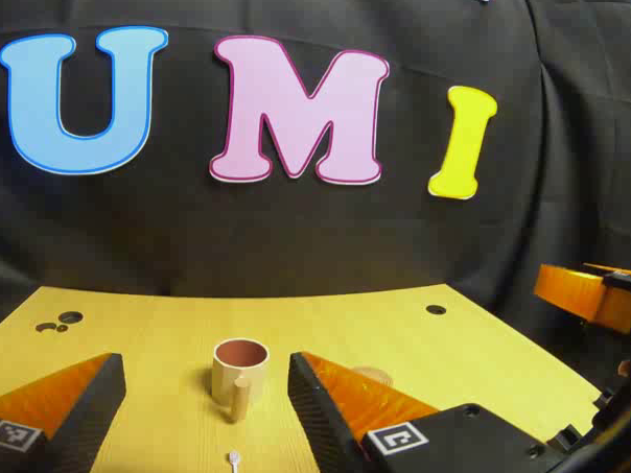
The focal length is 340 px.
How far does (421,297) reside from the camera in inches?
33.06

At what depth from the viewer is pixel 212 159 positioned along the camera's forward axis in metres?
0.562

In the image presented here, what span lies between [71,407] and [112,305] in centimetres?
61.6

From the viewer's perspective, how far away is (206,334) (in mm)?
567

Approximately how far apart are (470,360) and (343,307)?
0.325 metres

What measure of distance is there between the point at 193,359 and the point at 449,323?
1.853ft

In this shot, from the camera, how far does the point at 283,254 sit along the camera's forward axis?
70.1cm

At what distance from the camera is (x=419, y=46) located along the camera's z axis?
593 millimetres

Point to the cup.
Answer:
(236, 368)

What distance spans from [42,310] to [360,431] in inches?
26.90

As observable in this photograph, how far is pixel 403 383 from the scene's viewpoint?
50.7 centimetres

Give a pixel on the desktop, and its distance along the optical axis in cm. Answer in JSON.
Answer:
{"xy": [170, 328], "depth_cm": 56.2}

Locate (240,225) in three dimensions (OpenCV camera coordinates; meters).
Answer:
(-0.146, -0.025, 0.645)

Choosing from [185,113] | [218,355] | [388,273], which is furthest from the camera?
[388,273]

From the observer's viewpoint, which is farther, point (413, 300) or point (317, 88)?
point (413, 300)

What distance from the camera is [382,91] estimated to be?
60.8cm

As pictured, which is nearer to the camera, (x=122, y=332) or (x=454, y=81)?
(x=122, y=332)

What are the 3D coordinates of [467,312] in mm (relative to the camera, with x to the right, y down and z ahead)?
(400, 218, 774)

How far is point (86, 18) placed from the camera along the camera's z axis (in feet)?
1.167
